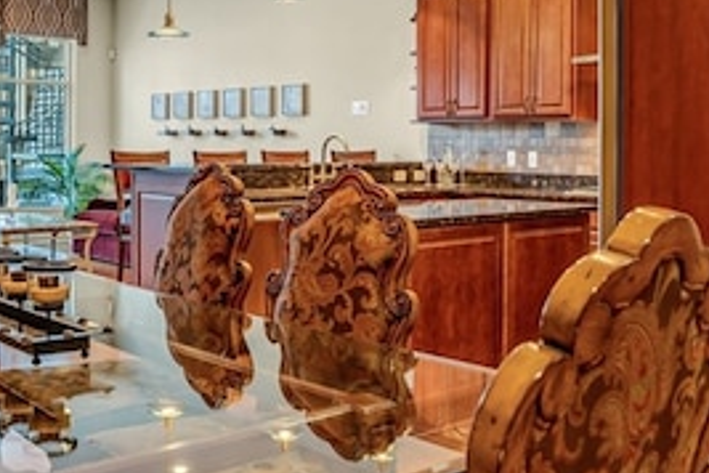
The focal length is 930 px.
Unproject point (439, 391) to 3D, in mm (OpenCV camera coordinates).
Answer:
(170, 315, 2002)

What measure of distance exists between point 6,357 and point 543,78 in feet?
15.4

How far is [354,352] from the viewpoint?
7.56ft

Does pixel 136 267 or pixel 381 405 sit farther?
pixel 136 267

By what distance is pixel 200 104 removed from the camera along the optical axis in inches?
380

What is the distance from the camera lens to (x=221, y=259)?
2.87 meters

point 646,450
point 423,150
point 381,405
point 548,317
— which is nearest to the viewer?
point 548,317

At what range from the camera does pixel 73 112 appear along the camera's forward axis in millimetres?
10604

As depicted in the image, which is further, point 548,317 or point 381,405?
point 381,405

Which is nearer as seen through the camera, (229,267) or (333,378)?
(333,378)

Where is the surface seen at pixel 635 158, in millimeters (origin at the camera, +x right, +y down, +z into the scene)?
(822, -240, 2814)

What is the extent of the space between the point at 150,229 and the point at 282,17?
338 cm

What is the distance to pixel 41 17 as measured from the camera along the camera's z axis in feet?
33.2

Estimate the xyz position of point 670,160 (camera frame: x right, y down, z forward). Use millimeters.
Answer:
(891, -225, 2728)

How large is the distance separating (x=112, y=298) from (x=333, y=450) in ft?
5.17

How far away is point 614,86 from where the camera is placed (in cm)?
337

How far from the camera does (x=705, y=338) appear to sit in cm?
99

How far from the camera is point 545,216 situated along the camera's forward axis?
4.70 m

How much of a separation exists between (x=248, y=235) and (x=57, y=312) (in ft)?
2.05

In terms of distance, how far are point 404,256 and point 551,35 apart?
4.12 meters

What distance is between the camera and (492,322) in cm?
440

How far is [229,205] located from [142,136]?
8.10 meters

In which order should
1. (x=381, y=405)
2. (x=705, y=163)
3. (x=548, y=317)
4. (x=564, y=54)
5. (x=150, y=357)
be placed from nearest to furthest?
(x=548, y=317) < (x=381, y=405) < (x=150, y=357) < (x=705, y=163) < (x=564, y=54)
